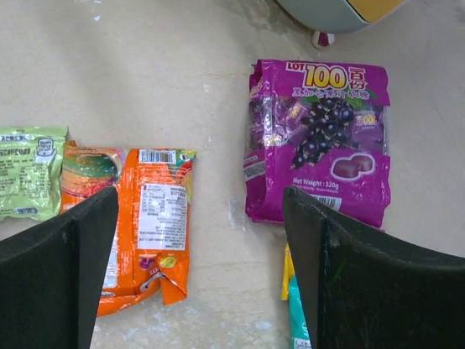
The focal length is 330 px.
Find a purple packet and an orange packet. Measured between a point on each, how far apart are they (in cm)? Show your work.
Purple packet: at (318, 116), depth: about 30.0 cm
Orange packet: at (148, 260), depth: about 29.1 cm
Difference across the image: about 20.0 cm
Depth difference = 30.0 - 29.1 = 0.9 cm
Distance = sqrt(difference across the image^2 + depth difference^2) = sqrt(20.0^2 + 0.9^2) = 20.0 cm
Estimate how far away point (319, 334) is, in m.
0.104
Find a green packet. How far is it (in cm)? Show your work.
Location: (16, 159)
Opposite edges: (18, 127), (18, 217)
Size in pixels = 217 - 127 = 90 px
Actual size: about 9.2 cm
Distance = focal length * actual size / size in pixels = 330 * 9.2 / 90 = 33.7 cm
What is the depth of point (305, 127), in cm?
29.9
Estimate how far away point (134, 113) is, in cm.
35.7
